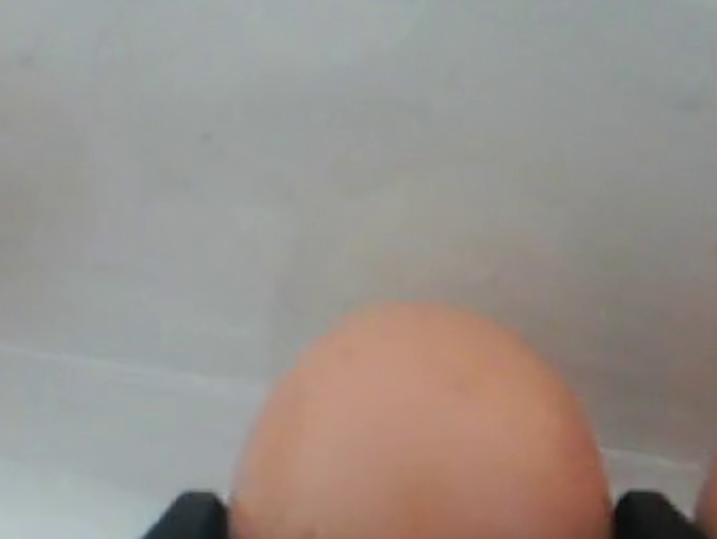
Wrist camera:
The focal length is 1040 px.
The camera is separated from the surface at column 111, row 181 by 13.1 cm.
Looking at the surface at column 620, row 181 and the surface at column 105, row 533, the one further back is the surface at column 105, row 533.
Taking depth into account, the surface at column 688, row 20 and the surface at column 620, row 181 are 1.9 cm apart.
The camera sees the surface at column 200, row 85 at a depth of 12.4 cm.
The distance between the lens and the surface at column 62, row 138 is 13.0 cm.
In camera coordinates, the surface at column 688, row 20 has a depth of 11.1 cm.
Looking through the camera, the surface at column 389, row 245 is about 12.8 cm away.
